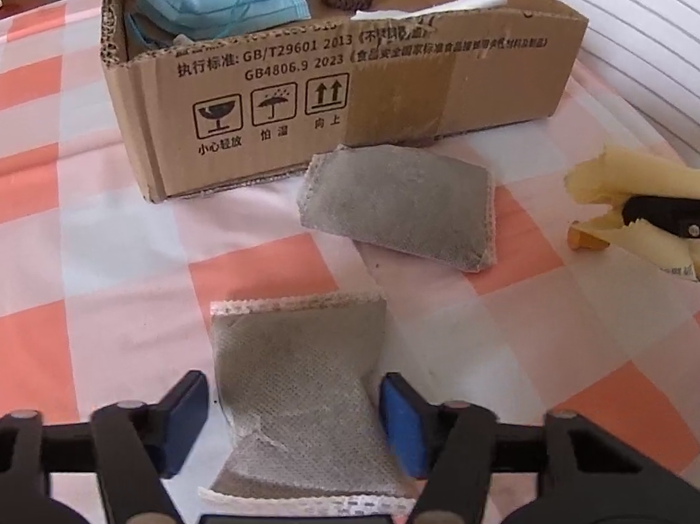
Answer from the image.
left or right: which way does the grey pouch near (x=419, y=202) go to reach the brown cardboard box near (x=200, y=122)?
left
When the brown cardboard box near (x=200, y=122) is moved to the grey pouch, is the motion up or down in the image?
down
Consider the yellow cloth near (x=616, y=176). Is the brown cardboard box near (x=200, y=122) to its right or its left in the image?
left
